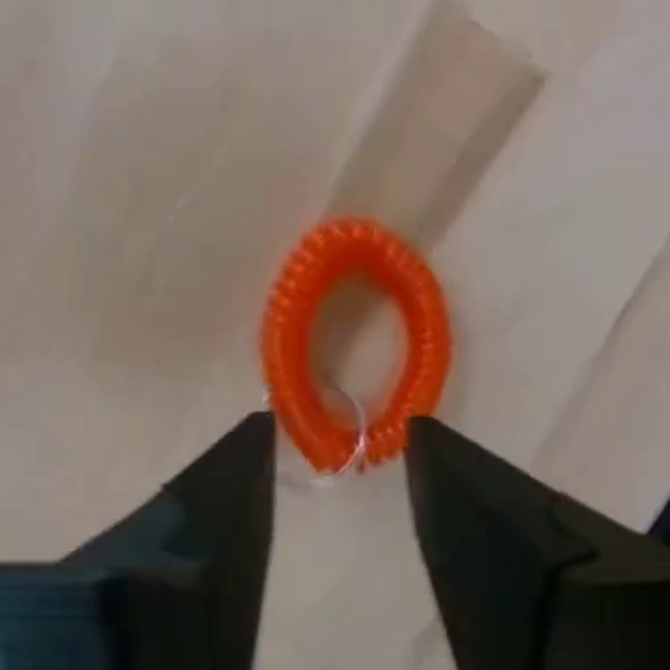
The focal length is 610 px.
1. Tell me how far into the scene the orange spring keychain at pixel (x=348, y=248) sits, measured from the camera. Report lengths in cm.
I'd estimate 13.0 centimeters.
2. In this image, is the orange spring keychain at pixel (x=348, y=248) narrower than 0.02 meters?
No
